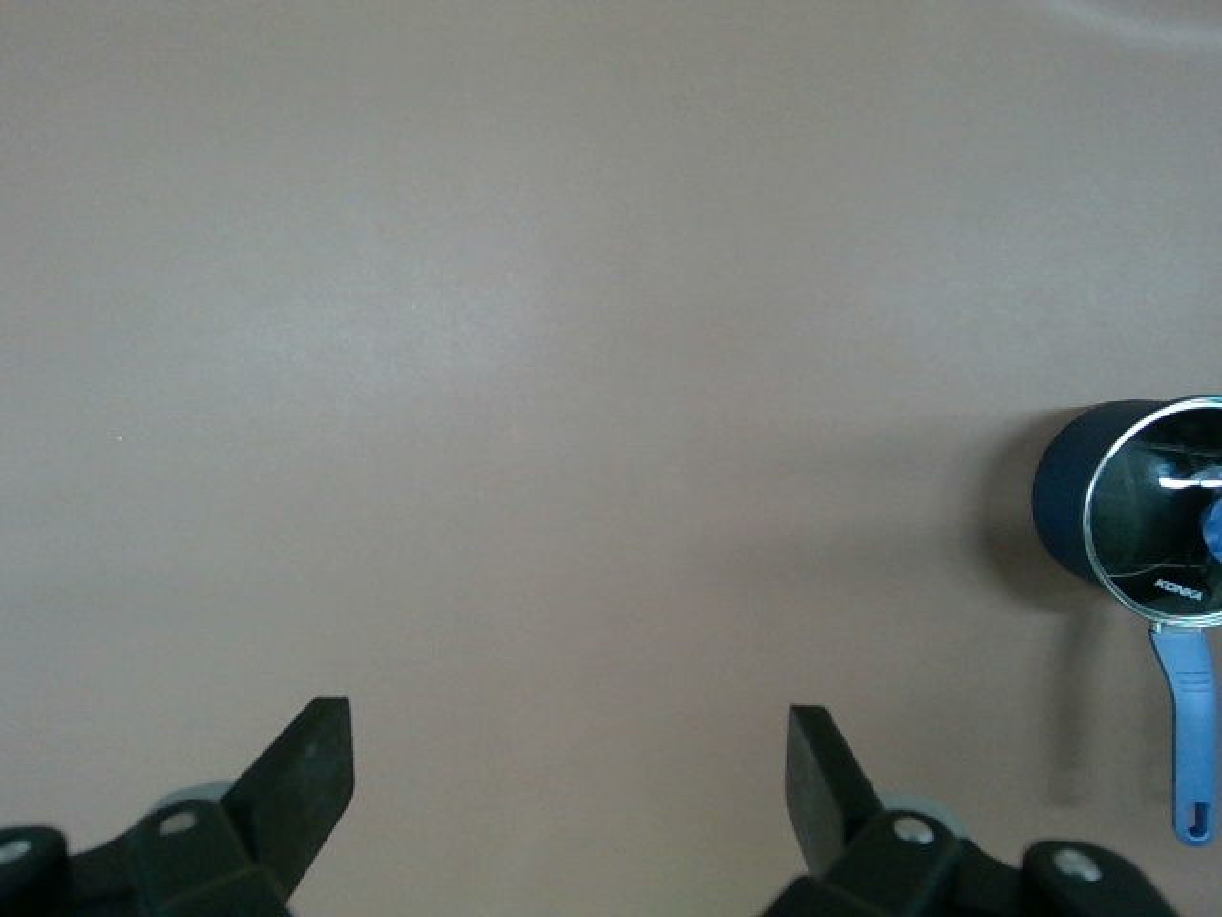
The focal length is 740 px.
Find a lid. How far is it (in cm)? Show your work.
Location: (1156, 488)
Endpoints: (1153, 413), (1153, 618)
Size in pixels = 618 - 413 = 205 px
Physical size ≈ 16.0 cm
Depth = focal length * physical size / size in pixels = 740 * 16.0 / 205 = 57.8 cm
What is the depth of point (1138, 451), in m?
0.582
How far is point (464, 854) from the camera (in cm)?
68.0
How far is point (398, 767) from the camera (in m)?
0.672
